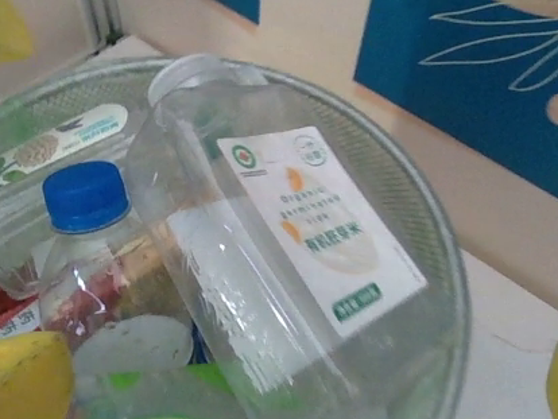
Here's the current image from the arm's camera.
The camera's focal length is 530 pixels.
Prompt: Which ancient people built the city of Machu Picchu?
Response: Machu Picchu was built by the Inca.

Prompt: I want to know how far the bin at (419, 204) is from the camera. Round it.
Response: approximately 27 cm

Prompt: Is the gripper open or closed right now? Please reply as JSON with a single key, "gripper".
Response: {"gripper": "open"}

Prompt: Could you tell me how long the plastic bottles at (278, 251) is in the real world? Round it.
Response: approximately 17 cm

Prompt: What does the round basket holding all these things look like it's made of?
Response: It seems to be made of metal mesh.

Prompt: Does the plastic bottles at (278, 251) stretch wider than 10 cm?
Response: nope

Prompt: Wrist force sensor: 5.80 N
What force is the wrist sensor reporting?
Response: The wrist sensor is reporting 5.80 N.

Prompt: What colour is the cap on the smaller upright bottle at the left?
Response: Bright blue

